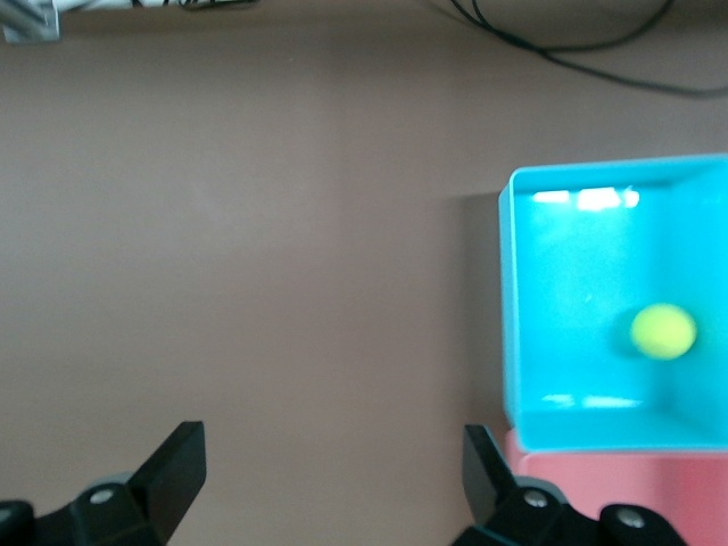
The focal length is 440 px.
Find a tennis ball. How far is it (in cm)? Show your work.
Position in the image: (663, 332)
Endpoints: (650, 357), (676, 306)
Apparent size = sqrt((676 - 650)^2 + (357 - 306)^2) = 57 px
True size ≈ 6.8 cm
Depth = focal length * true size / apparent size = 440 * 6.8 / 57 = 52.5 cm
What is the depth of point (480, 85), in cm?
56.8
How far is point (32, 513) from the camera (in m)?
0.11
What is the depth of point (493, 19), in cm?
56.2
